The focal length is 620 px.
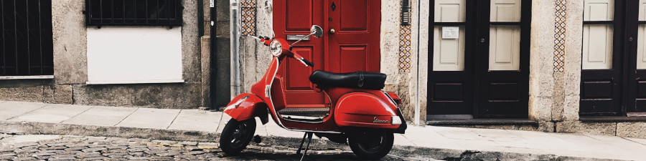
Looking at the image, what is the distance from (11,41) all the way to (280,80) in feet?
15.2

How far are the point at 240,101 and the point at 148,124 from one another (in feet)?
6.27

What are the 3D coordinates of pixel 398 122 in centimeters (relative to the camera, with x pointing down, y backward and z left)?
(40, -590, -72)

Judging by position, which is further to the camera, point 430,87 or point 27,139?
point 430,87

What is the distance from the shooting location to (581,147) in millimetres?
7824

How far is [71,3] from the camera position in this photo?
8.65 metres

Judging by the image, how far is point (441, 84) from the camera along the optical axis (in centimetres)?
911

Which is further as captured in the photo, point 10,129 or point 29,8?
point 29,8

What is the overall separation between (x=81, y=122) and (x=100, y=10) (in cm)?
214

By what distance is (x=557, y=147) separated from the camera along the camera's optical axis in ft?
24.9

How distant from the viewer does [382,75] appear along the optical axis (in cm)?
600

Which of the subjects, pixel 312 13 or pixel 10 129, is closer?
pixel 10 129

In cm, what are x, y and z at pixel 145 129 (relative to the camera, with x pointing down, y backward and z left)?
(56, -698, 199)

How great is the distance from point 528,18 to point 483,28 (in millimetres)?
704

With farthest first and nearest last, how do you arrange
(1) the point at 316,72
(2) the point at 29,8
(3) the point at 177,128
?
1. (2) the point at 29,8
2. (3) the point at 177,128
3. (1) the point at 316,72

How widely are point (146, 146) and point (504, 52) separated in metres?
5.42

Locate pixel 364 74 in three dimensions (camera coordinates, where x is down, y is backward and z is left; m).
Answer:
(-0.05, -5.95, -0.40)

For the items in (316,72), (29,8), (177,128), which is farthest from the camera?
(29,8)

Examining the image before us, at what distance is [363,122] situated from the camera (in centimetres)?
589

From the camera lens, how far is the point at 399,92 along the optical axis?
886 cm

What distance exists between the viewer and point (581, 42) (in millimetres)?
9062

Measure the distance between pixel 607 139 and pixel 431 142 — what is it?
3.18 metres

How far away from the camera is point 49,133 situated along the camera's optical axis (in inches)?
276
